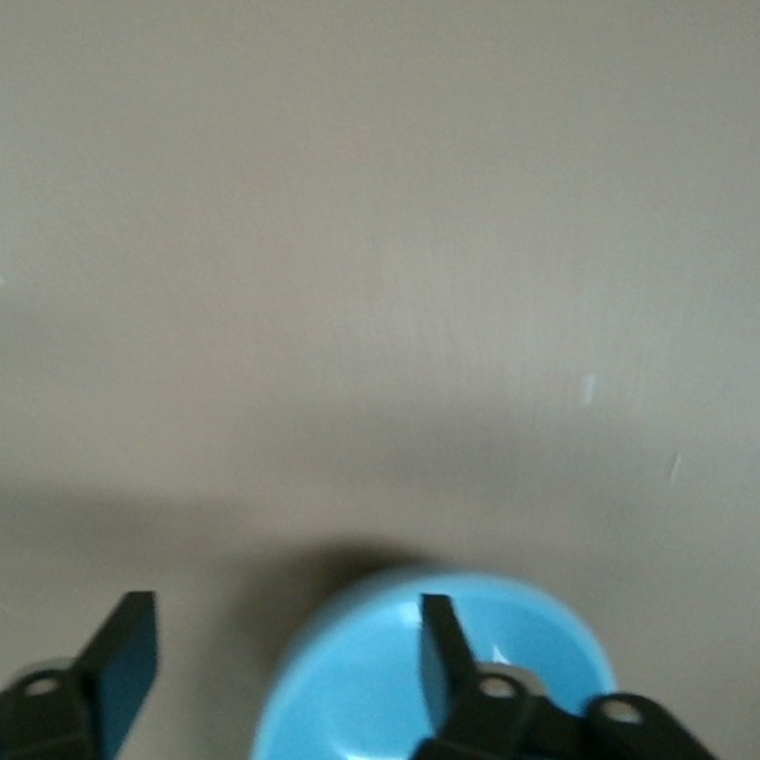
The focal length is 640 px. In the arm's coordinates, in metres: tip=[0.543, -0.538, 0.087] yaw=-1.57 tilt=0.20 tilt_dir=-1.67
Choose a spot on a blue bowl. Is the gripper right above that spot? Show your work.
Blue bowl: pixel (370, 729)
Where the gripper would land: (255, 540)
Gap right in the picture ~ 0.044 m
Gap up in the picture ~ -0.084 m
Picture right, in the arm's axes = (cos(yaw), sin(yaw)) = (cos(-1.57), sin(-1.57)) = (0.001, -1.000)
Picture up, in the arm's axes = (-sin(yaw), cos(yaw)) = (1.000, 0.001)
Move = gap right * picture right + gap up * picture up = 0.044 * (0.001, -1.000) + (-0.084) * (1.000, 0.001) = (-0.084, -0.044) m
New position = tip + move = (0.543, -0.538) + (-0.084, -0.044) = (0.459, -0.582) m
Distance to move = sqrt((-0.084)**2 + (-0.044)**2) = 0.095 m
Lined up (within 0.02 m)? 0.095 >= 0.02, so no
